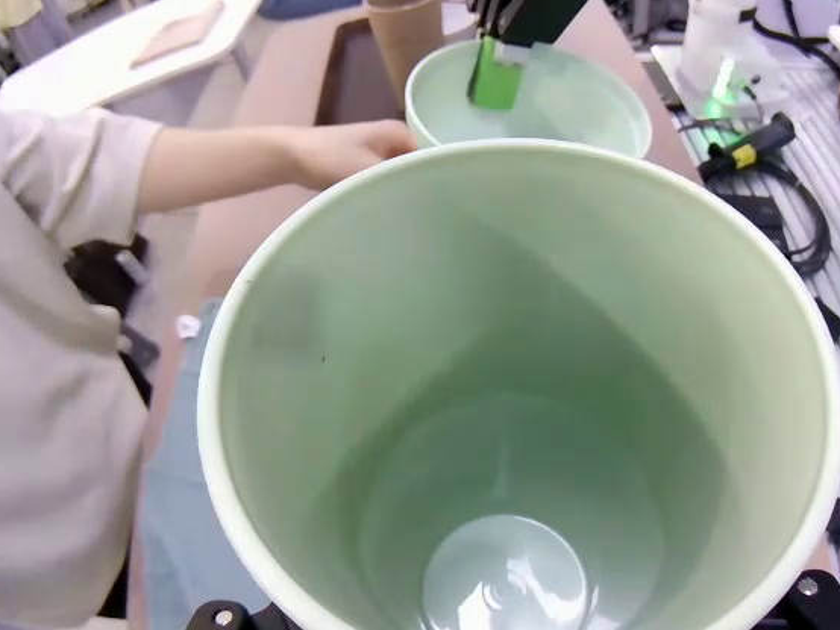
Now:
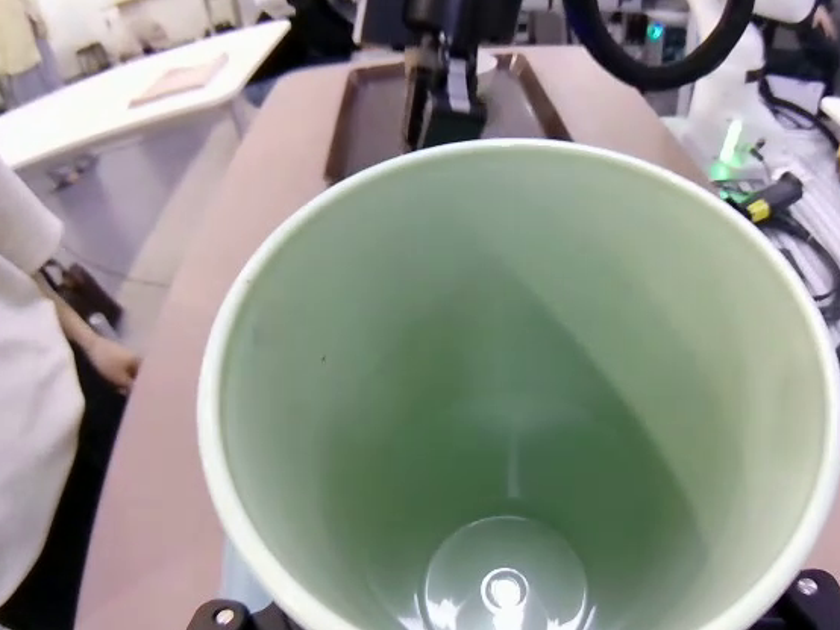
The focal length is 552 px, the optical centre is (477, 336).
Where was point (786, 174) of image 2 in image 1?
[778, 116]
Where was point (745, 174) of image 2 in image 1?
[738, 112]
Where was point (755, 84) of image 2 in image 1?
[749, 22]
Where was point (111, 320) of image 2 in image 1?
[138, 255]
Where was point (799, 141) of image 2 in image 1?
[800, 71]
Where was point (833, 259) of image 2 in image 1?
[819, 207]
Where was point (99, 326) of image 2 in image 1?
[126, 263]
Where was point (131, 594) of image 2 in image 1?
[170, 552]
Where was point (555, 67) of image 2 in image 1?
hidden
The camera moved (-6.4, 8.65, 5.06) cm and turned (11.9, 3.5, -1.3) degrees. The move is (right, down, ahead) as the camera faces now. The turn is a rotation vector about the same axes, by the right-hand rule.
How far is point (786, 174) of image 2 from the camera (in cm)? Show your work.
Match in image 1: (778, 116)
Lens distortion: too large to triangulate
Estimated depth ≈ 78.9 cm
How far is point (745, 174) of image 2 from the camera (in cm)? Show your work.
Match in image 1: (738, 112)
Lens distortion: too large to triangulate
Estimated depth ≈ 85.5 cm
